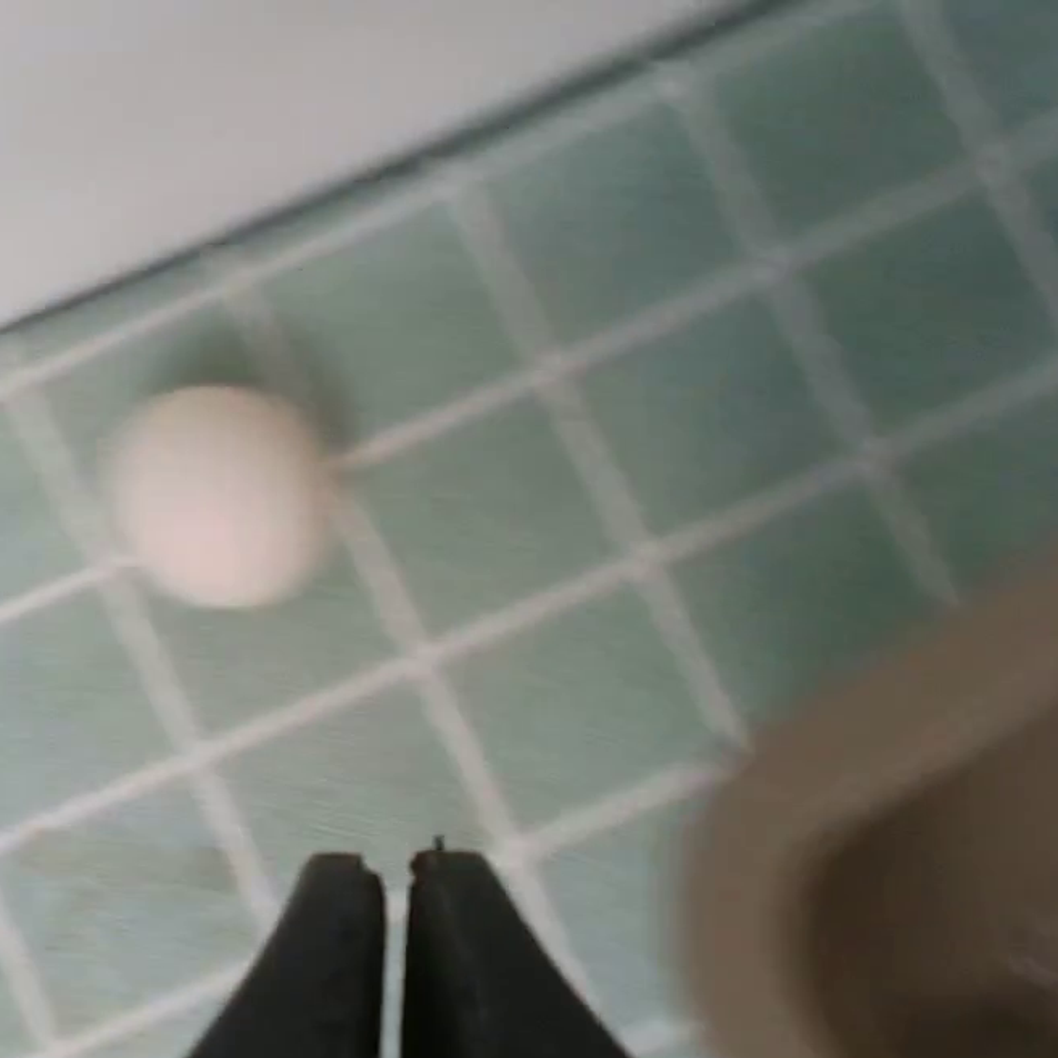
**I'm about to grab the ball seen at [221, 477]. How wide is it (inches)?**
1.6 inches.

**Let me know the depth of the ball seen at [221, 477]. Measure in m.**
0.268 meters.

